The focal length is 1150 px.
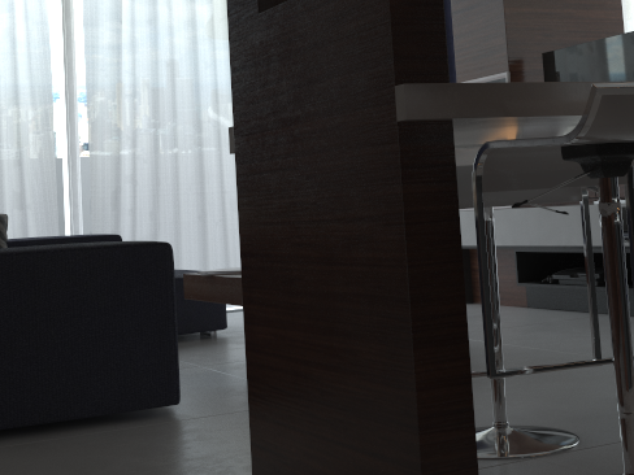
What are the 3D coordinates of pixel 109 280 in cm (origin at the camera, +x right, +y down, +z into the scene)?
(-59, 12, 330)

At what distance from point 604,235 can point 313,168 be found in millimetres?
558

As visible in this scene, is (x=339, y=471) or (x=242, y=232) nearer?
(x=339, y=471)

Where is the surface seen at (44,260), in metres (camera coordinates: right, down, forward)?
(-0.75, 0.06, 3.22)

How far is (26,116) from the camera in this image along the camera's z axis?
21.5 ft

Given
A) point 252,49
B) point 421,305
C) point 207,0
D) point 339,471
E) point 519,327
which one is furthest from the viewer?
point 207,0

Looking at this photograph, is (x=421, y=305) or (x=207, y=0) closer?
(x=421, y=305)

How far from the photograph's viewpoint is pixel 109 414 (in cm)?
350

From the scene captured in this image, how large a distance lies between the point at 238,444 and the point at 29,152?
4023mm

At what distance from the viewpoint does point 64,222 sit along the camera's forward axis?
22.0 feet

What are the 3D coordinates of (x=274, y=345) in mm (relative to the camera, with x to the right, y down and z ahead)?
(-86, 219, 2397)

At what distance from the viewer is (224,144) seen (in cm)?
700

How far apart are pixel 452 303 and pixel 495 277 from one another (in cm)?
82

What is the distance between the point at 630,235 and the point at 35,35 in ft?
16.0

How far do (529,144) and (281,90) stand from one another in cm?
52

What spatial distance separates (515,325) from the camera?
5.15 metres

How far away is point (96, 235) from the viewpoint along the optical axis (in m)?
6.04

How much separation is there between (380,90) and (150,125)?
4.98m

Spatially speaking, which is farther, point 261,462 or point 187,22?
point 187,22

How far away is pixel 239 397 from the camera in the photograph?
144 inches

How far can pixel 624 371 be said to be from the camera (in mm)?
2148

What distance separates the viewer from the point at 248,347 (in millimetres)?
2524

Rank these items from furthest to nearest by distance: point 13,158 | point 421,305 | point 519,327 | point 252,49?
point 13,158 > point 519,327 > point 252,49 > point 421,305
